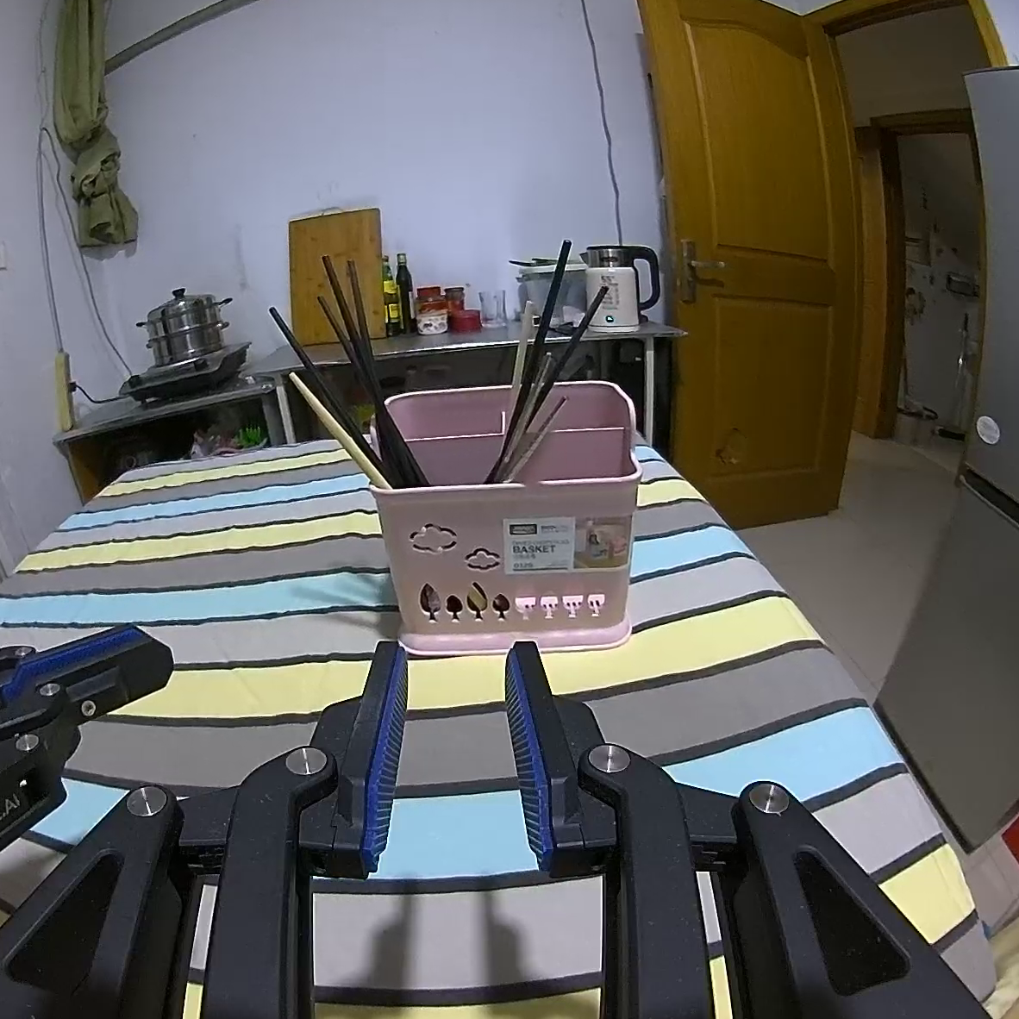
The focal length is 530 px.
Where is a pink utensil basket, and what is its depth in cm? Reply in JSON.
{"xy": [490, 567], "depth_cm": 29.5}
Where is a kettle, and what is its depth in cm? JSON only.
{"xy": [610, 264], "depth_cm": 124.1}
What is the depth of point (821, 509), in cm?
174.3
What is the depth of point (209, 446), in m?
1.39
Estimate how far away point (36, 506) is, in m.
1.20
